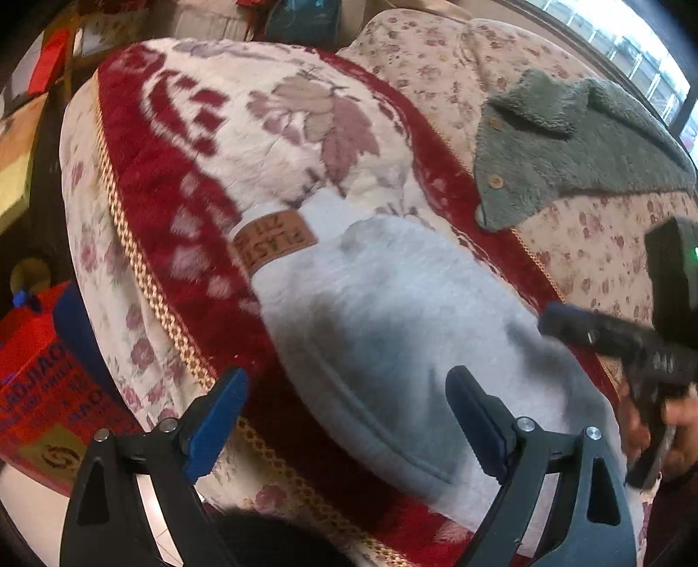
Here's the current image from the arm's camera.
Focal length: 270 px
Pixel (330, 252) nearer to the lens than pixel (311, 386)? No
Is pixel (486, 341) less than 8 inches away from where the picture was taken? Yes
What depth would a depth sensor at the camera report for pixel (176, 271)? [inches] Tell me briefly. Around 5.9 inches.
So how far away from us is pixel (310, 287) in this picture? [inches] Tell me briefly. 4.9 inches.
What's the z-distance of pixel (234, 97) from the camera? [inches] Tell me briefly. Roughly 7.0 inches from the viewpoint.
Estimate the camera's range to pixel (157, 201). [inches] Tell me briefly. Around 5.5 inches.
